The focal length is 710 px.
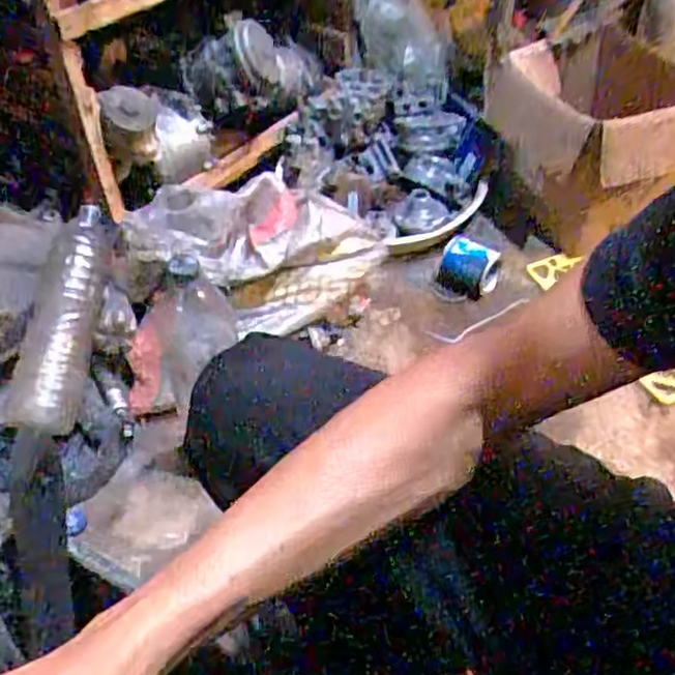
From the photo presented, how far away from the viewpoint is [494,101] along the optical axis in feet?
4.167

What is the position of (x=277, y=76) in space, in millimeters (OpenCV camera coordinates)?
(-106, -467, 1261)

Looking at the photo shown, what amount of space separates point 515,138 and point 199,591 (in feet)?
3.710

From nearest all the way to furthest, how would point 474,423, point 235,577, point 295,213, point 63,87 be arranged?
point 235,577 < point 474,423 < point 63,87 < point 295,213

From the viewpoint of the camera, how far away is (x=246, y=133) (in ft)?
3.946

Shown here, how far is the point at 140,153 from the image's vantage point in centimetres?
99.9

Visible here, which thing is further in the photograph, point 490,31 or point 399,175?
point 490,31

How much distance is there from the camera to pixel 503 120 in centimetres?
126.3

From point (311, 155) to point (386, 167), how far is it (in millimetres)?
130

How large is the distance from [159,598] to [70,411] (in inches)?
26.92

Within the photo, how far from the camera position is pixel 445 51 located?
4.163 ft

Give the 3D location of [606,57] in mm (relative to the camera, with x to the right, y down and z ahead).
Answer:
(472, -492, 1240)

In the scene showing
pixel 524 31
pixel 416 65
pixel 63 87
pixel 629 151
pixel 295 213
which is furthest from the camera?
pixel 524 31

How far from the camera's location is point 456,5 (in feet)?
4.338

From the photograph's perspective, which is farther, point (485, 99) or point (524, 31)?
point (524, 31)

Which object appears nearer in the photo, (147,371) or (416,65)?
(147,371)

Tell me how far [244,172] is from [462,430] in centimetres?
91.2

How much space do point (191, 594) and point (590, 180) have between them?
986mm

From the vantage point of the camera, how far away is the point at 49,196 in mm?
1004

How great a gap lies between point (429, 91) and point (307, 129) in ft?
0.740

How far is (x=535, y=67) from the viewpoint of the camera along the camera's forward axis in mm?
1176

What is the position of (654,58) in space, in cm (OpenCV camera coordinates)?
(57.0, -50.1, 126.9)

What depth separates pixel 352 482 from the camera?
0.339 meters
